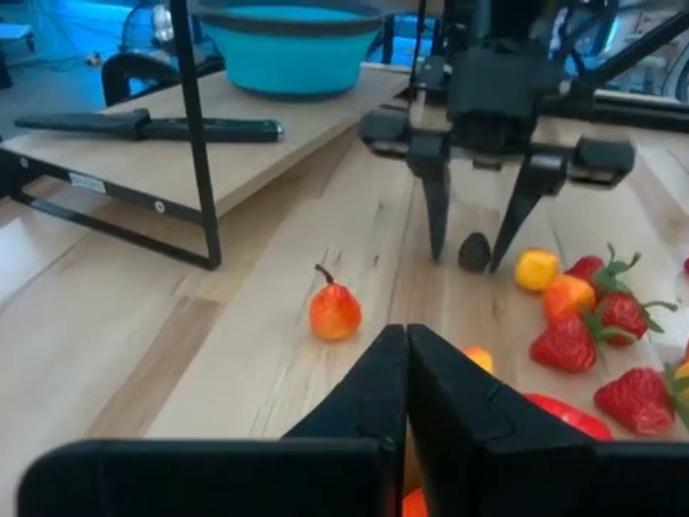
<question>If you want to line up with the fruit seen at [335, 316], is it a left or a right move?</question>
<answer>left</answer>
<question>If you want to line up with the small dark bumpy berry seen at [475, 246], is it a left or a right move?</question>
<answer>right</answer>
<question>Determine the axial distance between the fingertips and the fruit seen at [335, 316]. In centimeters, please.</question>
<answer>14.0 centimeters</answer>
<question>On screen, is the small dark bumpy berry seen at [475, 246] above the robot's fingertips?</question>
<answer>yes</answer>
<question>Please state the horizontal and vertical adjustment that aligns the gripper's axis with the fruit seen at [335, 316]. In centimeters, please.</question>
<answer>3.0 centimeters left and 6.3 centimeters down</answer>
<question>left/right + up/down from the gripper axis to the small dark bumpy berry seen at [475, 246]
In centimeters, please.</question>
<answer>6.5 centimeters right and 4.7 centimeters down</answer>
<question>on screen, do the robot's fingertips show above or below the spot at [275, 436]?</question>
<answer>above</answer>
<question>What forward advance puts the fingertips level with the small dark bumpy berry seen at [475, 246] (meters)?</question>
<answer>0.221 meters</answer>
